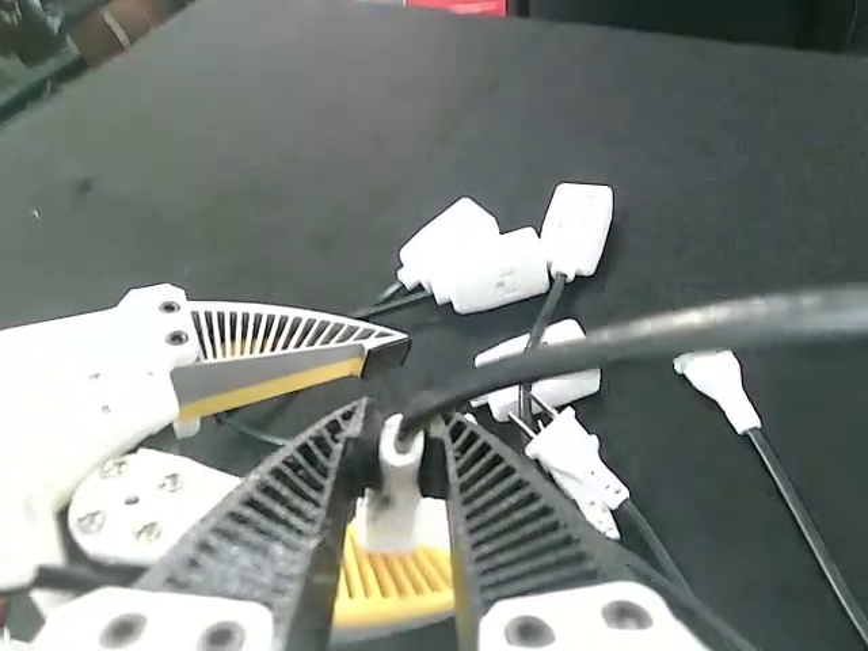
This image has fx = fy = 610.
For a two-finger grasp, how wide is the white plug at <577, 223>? 29 mm
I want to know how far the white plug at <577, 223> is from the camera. 288 mm
